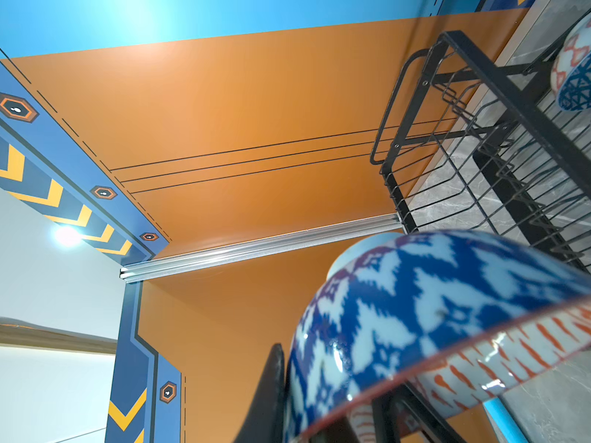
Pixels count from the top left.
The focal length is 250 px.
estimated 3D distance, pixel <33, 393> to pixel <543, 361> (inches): 96
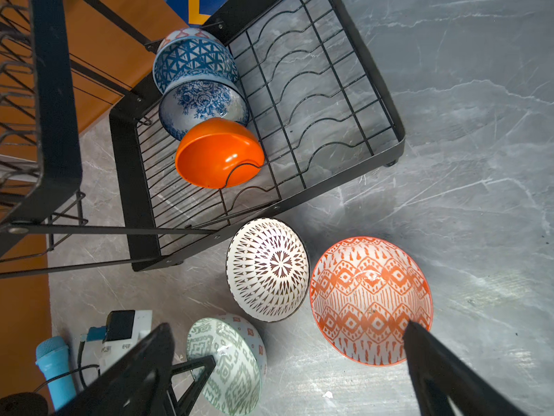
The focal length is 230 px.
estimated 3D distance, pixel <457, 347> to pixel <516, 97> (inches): 10
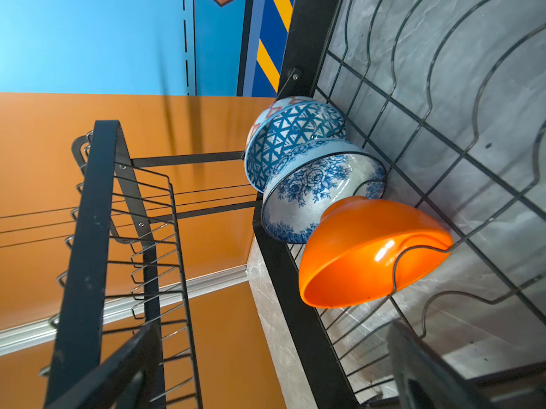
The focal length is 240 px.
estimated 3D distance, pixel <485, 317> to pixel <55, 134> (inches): 20
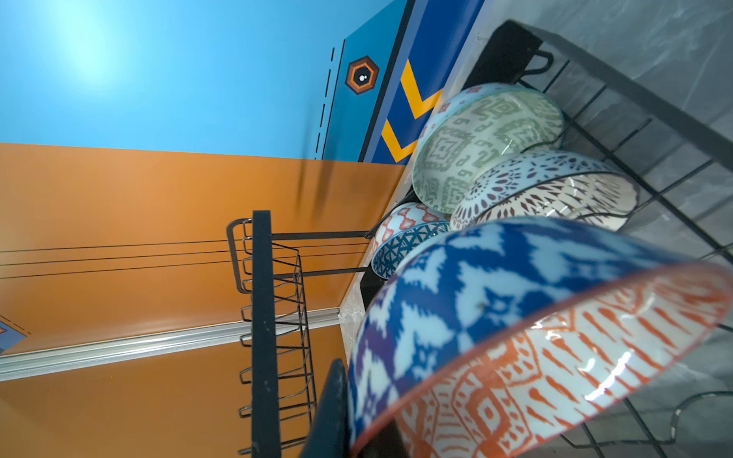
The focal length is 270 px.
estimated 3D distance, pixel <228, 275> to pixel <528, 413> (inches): 25
